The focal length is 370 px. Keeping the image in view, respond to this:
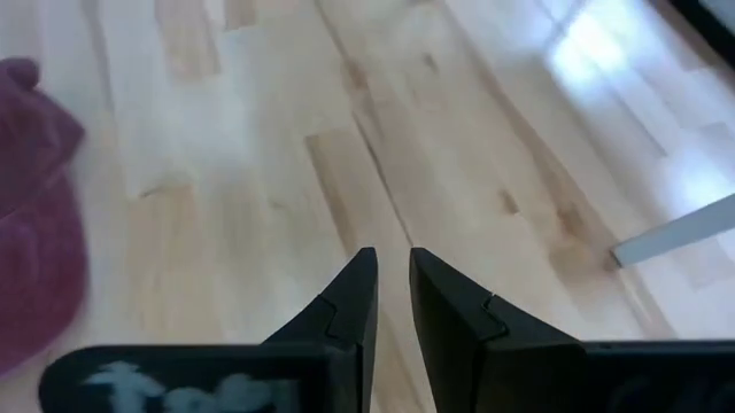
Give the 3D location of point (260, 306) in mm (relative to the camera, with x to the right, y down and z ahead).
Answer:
(-66, 65, 235)

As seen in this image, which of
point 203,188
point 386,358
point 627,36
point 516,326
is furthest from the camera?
point 627,36

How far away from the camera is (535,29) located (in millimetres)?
355

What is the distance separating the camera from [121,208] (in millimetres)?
255

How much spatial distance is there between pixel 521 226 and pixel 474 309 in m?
0.22

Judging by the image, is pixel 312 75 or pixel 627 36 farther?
pixel 627 36

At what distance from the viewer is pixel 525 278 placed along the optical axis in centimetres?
25.4

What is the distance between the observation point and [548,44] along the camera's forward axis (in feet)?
1.14

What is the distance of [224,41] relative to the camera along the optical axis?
0.32 meters

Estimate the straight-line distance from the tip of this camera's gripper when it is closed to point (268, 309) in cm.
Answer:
15.3

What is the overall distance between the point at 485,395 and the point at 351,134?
0.25 metres

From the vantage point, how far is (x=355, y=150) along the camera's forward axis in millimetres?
286

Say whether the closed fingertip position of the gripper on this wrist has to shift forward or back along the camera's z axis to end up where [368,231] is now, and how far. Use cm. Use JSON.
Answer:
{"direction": "forward", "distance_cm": 15.2}

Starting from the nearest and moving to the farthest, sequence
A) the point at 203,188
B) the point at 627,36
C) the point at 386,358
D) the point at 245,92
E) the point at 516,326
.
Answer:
the point at 516,326
the point at 386,358
the point at 203,188
the point at 245,92
the point at 627,36

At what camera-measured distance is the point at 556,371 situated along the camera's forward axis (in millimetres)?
43

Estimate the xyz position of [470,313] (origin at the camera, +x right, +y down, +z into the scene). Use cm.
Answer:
(1.9, 2.0, 6.8)

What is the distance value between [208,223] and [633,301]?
29.5 centimetres

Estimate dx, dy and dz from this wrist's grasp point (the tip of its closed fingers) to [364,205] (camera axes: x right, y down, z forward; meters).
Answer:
(-0.011, -0.018, 0.159)

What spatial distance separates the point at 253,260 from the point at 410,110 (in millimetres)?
169

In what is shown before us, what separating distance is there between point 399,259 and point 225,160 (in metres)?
0.15

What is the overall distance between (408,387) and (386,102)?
211 mm

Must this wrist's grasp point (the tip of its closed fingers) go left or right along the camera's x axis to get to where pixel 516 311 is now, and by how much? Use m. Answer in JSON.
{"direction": "right", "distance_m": 0.018}

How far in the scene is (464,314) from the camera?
0.07 meters

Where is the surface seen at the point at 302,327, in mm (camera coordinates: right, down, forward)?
(-11, 21, 63)

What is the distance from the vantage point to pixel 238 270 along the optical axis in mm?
244

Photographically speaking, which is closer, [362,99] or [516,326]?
[516,326]

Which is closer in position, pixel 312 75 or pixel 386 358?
pixel 386 358
